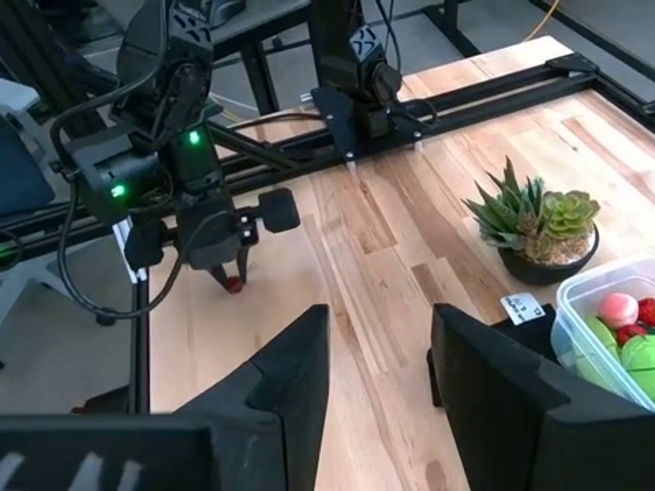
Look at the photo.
What distance separates the point at [81, 81] from the camera? Answer in a sentence. -> It's about 49.7 cm away.
depth from camera for the point at [94, 288]
Tell me briefly. -> 172.4 cm or so.
In this picture, how far from the camera is the point at [37, 367]? Tell me briefly. -> Estimated at 152.7 cm.
Calculate the distance from the point at [517, 403] to the point at [37, 62]. Tell me briefly. -> Around 56.5 cm.
Given the point at [37, 62] and the point at [517, 403], return the one closer to the camera. Answer in a sentence. -> The nearer one is the point at [517, 403].
Need depth of the point at [603, 194] from the camera. Answer in a sentence. -> The camera is 55.1 cm from the point at [603, 194].
Quick check: how far is the point at [94, 288] from the point at [37, 367]? Tell me briefly. -> Around 33.1 cm, point to point.
How far into the scene is the point at [487, 47], counting from the camera? Answer in a sentence. -> It's 251.6 cm away.
